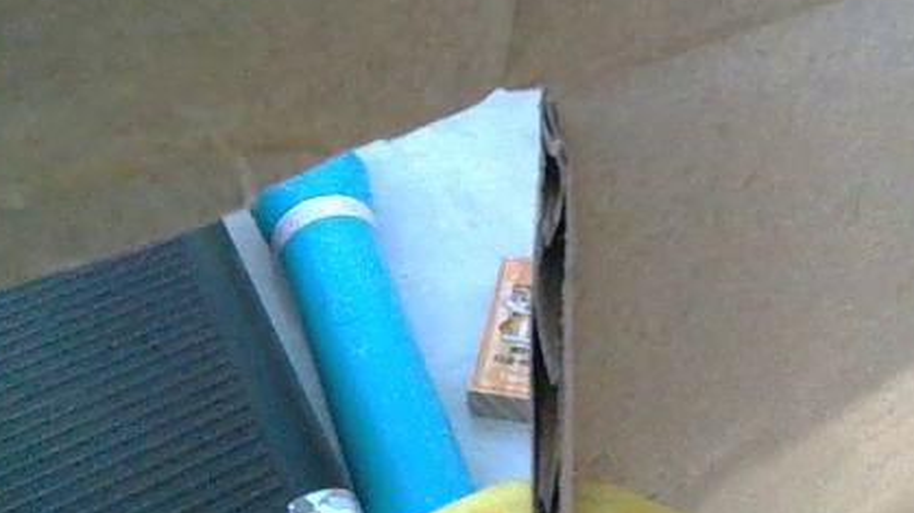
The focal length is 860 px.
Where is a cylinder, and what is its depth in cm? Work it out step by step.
Location: (367, 341)
Edge pixels: (317, 360), (409, 328)
Span in pixels = √((409 - 317)² + (360 - 328)²) = 97 px
Physical span ≈ 3.0 cm
Depth = focal length × physical span / span in pixels = 860 × 3.0 / 97 = 26.6 cm
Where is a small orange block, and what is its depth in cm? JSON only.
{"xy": [507, 341], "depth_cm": 28.7}
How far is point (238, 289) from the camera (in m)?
0.239
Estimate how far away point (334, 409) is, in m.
0.254
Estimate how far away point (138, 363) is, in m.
0.216
